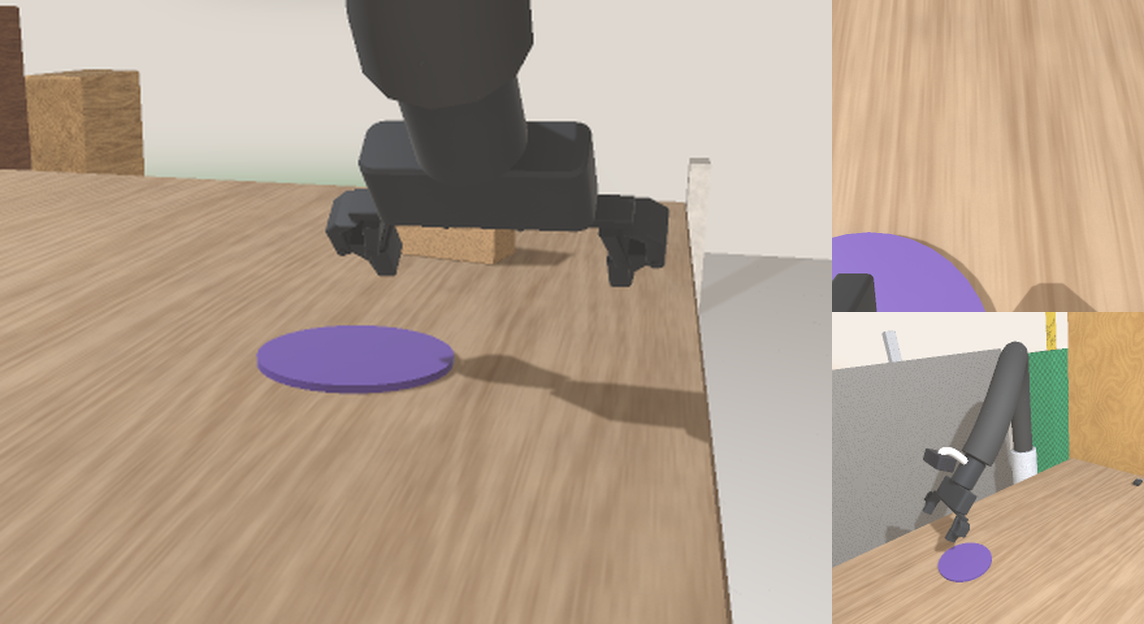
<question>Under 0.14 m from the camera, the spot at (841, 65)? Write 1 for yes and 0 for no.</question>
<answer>0</answer>
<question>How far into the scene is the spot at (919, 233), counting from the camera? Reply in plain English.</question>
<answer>The camera sees the spot at (919, 233) at a depth of 0.179 m.</answer>
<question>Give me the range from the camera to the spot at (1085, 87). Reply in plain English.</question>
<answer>The range from the camera to the spot at (1085, 87) is 0.208 m.</answer>
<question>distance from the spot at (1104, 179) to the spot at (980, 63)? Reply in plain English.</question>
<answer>As the crow flies, the spot at (1104, 179) to the spot at (980, 63) is 0.080 m.</answer>
